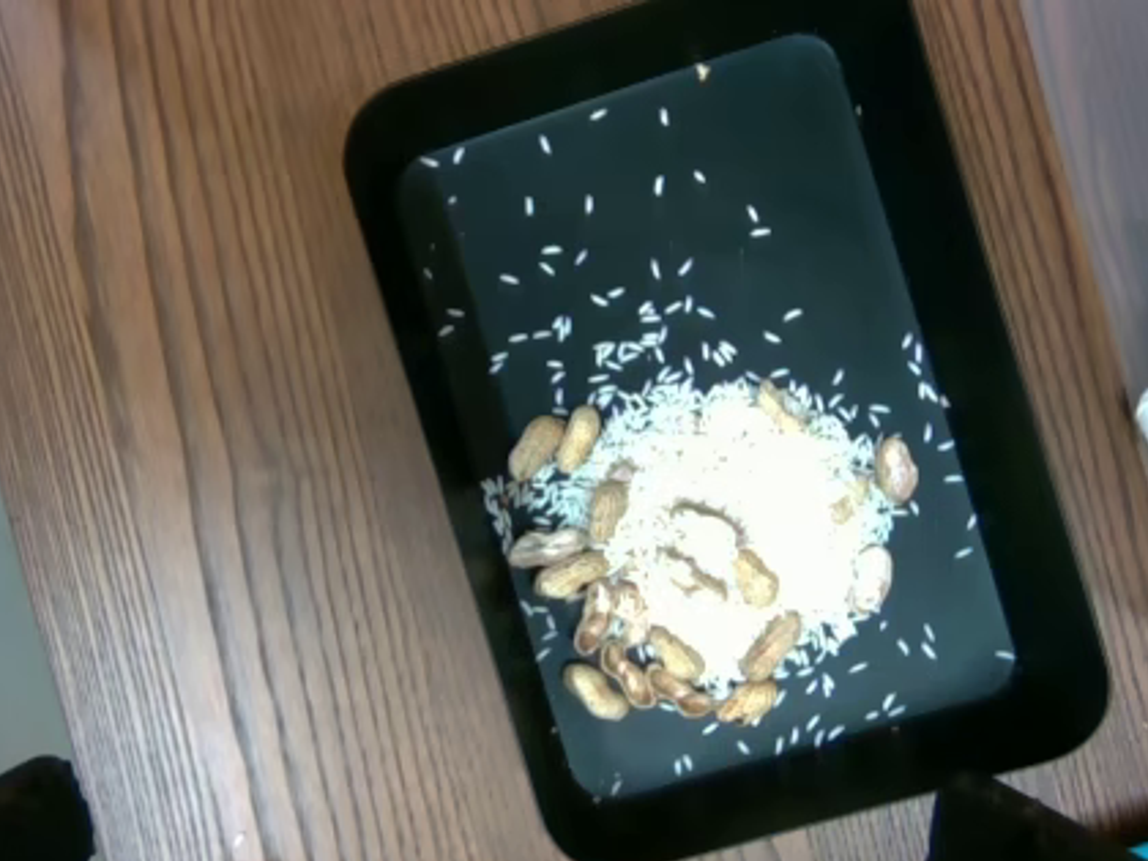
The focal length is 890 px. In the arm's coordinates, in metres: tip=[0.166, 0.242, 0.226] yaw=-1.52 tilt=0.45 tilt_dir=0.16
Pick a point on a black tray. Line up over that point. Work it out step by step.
Black tray: pixel (810, 127)
Where the gripper would land: (539, 580)
Error right in the image ~ 0.095 m
Error up in the image ~ 0.163 m
Image right, in the arm's axes = (cos(yaw), sin(yaw)) = (cos(-1.52), sin(-1.52)) = (0.051, -0.999)
Image up, in the arm's axes = (-sin(yaw), cos(yaw)) = (0.999, 0.051)
Move = error right * image right + error up * image up = 0.095 * (0.051, -0.999) + 0.163 * (0.999, 0.051) = (0.168, -0.087) m
New position = tip + move = (0.166, 0.242) + (0.168, -0.087) = (0.334, 0.155) m
Distance to move = sqrt(0.168**2 + (-0.087)**2) = 0.189 m
Already lined up (within 0.02 m)? 0.189 >= 0.02, so no
